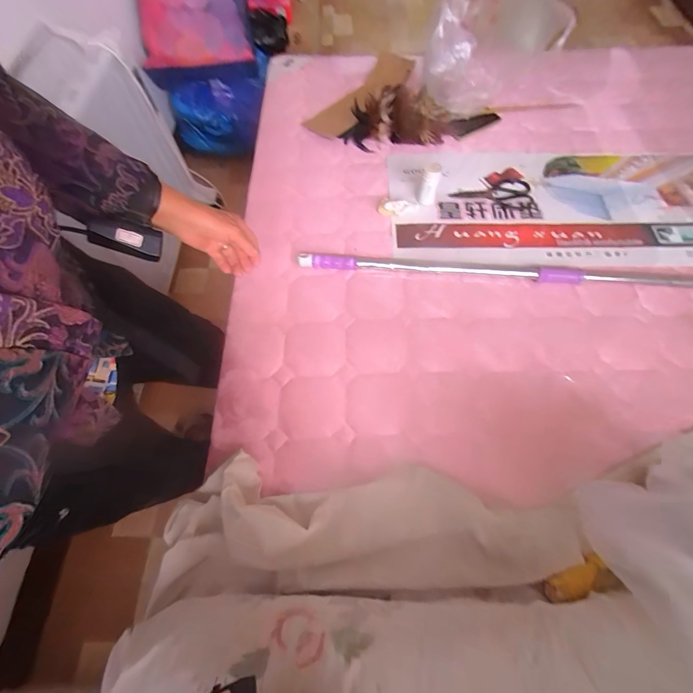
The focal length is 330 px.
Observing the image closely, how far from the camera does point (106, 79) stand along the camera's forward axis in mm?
992

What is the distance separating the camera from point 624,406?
1.995ft

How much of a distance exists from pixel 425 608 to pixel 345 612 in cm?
10.7

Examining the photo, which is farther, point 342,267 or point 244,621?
point 342,267

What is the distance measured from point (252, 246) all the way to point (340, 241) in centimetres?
37.1

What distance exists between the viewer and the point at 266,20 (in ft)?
4.98

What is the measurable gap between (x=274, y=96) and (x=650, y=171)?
1149 mm

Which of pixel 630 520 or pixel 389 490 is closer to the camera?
pixel 630 520

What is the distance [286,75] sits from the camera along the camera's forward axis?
1.15 metres

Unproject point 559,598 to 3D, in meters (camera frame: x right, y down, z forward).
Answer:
(0.297, 0.351, 0.461)

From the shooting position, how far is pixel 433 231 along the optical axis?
2.636 ft

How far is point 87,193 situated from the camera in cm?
32.6

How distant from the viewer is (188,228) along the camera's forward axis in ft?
1.34

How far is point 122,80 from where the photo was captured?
997 millimetres

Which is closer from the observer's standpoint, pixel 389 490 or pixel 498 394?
pixel 389 490

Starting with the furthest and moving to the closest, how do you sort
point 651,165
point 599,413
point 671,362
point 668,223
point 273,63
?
point 273,63
point 651,165
point 668,223
point 671,362
point 599,413

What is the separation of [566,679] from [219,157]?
76.01 inches

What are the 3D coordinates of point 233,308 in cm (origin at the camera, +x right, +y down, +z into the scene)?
(-25.0, -8.3, 73.6)

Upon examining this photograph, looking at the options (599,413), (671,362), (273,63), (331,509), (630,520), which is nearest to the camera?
(630,520)

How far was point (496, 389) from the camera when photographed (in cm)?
63.3

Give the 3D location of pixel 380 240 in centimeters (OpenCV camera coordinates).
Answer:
(8.1, -25.2, 78.9)

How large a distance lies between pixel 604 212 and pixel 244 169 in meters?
1.42

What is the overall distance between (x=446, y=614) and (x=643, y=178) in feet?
3.67
